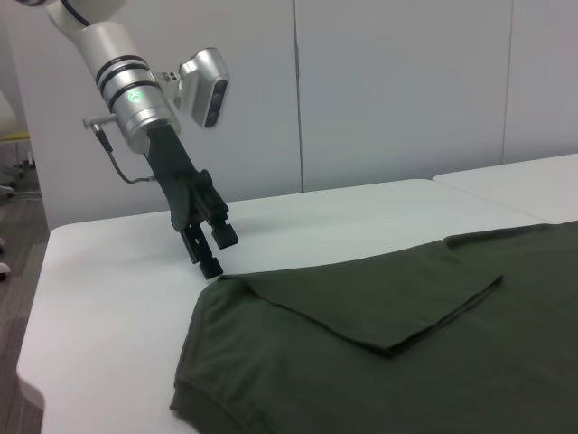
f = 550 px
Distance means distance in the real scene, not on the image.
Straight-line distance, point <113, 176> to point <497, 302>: 59.9 cm.
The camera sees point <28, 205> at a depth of 311.7 cm.
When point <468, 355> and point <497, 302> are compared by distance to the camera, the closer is point <468, 355>.
